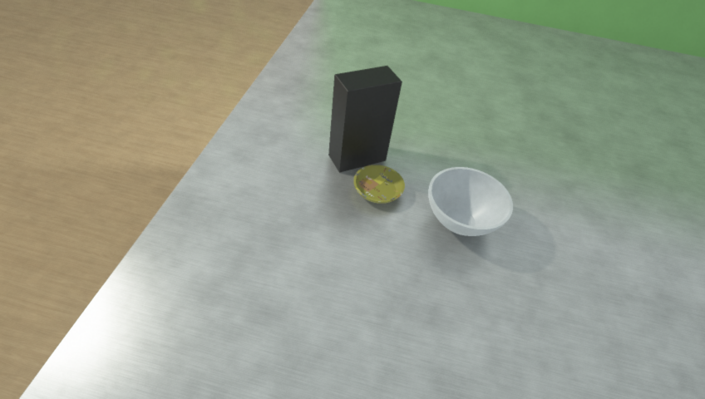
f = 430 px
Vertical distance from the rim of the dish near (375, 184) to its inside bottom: 1.3 centimeters
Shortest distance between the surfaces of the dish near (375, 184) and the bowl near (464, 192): 4.4 centimeters
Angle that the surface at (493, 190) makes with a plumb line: 21 degrees
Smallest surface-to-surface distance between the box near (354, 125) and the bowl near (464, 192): 10.1 centimeters
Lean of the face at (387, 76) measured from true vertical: 90 degrees
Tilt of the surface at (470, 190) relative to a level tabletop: 55 degrees
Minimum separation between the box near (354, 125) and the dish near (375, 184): 1.5 centimeters
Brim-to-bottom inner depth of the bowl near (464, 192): 5.2 centimeters
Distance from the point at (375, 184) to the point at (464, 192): 13.4 centimeters
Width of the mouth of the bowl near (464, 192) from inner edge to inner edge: 10.9 centimeters
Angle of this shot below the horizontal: 47 degrees
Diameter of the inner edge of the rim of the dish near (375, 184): 7.1 centimeters
